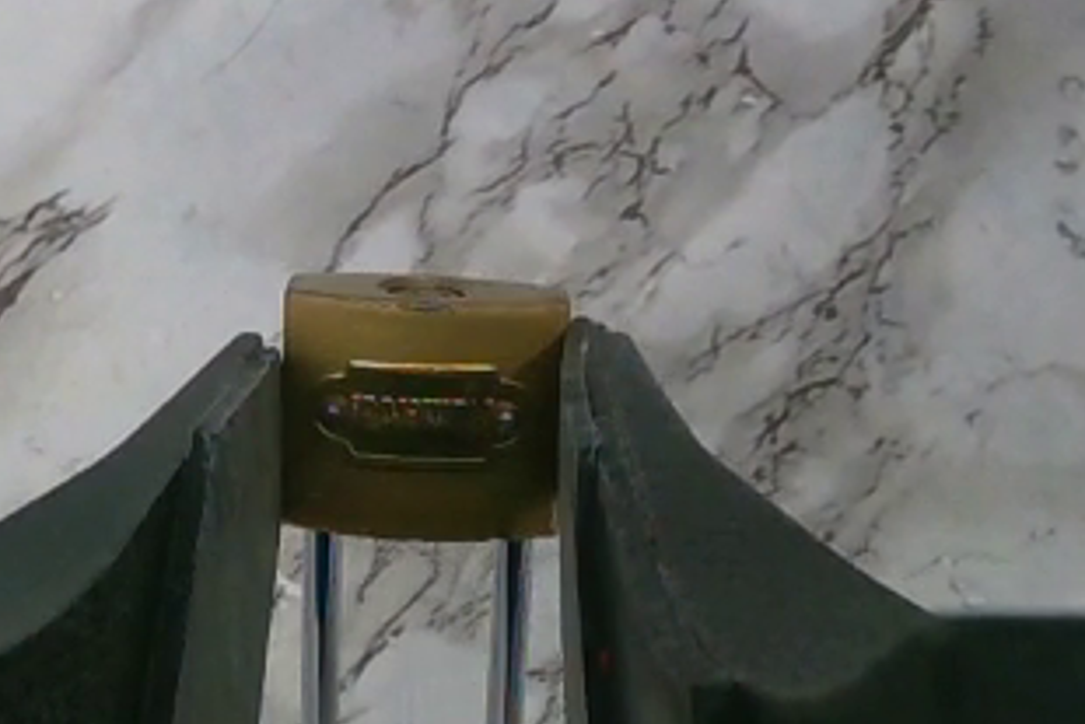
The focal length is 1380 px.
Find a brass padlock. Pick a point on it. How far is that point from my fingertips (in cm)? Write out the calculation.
Where the fingertips would meet: at (422, 367), depth: about 14.9 cm
Brass padlock: at (418, 379), depth: about 14.0 cm
Ahead = object depth - fingertip depth = 14.0 - 14.9 = -0.9 cm
Right of the fingertips: about 0.0 cm
Down from the fingertips: about 0.0 cm
Total distance = sqrt(ahead^2 + right^2 + down^2) = sqrt((-0.9)^2 + 0.0^2 + 0.0^2) = 0.9 cm
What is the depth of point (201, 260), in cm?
27.1
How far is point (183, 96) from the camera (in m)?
0.283
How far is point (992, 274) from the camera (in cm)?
28.3
